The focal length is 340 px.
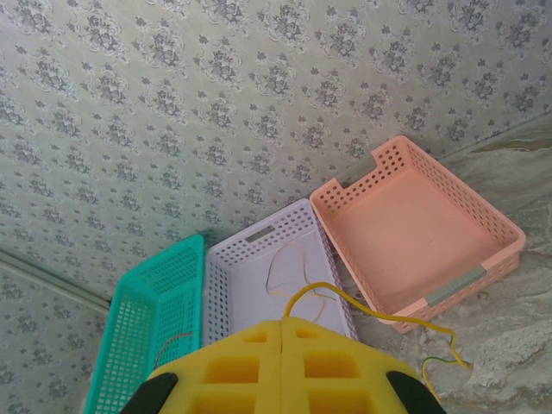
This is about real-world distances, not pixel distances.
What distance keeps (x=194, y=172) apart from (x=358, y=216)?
33.3 centimetres

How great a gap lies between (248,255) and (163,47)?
0.431m

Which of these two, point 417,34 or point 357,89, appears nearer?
point 417,34

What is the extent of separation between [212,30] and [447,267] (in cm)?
49.5

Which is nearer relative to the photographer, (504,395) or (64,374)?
(504,395)

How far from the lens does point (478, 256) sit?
49.8 cm

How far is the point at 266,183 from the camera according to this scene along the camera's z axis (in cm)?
69.3

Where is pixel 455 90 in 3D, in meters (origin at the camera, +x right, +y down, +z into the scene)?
(0.301, -0.196, 0.562)

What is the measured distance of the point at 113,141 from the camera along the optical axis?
23.80 inches

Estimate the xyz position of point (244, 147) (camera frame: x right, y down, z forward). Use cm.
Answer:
(-6.1, -11.1, 62.8)

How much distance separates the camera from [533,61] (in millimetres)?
531

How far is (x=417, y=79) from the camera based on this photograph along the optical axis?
0.545 meters

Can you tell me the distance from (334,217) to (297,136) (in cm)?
18.0

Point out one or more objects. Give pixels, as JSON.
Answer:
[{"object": "yellow wire", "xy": [379, 315]}]

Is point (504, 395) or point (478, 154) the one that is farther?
point (478, 154)

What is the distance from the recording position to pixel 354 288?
58.1 cm

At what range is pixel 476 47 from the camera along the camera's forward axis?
1.678 ft

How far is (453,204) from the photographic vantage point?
562 millimetres
